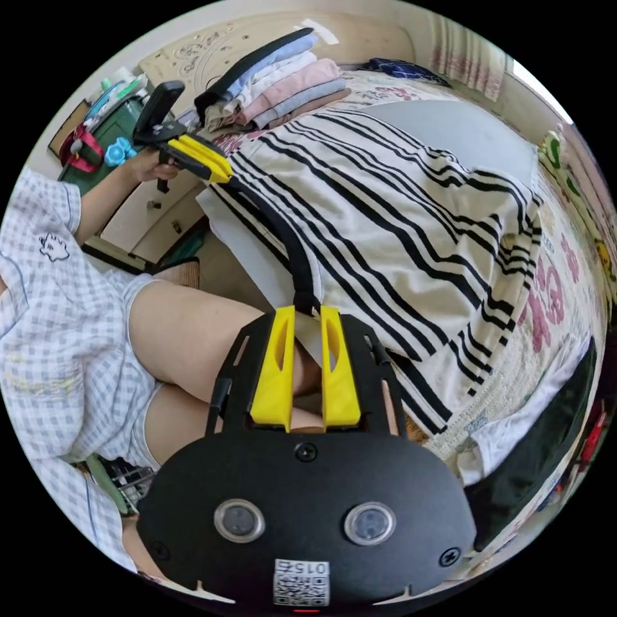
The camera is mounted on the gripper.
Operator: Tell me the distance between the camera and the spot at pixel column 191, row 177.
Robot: 0.605 m
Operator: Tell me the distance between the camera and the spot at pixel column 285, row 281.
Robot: 0.226 m
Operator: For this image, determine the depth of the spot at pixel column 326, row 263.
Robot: 0.224 m
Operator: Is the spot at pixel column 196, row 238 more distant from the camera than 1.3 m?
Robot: No
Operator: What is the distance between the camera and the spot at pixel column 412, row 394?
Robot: 0.182 m
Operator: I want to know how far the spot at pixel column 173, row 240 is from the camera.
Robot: 0.823 m
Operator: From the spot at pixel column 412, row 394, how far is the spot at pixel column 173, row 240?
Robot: 1.217 m
